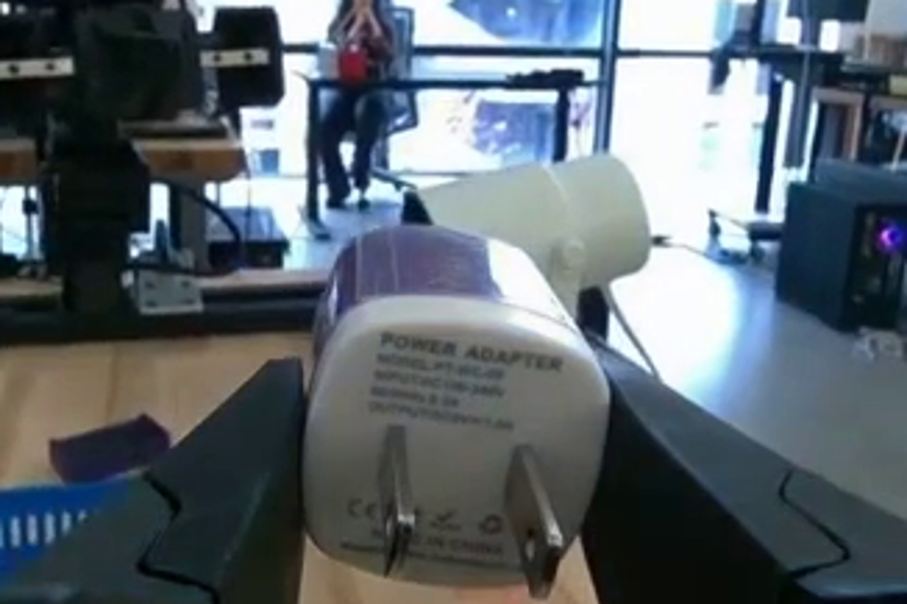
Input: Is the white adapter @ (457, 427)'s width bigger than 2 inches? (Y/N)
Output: N
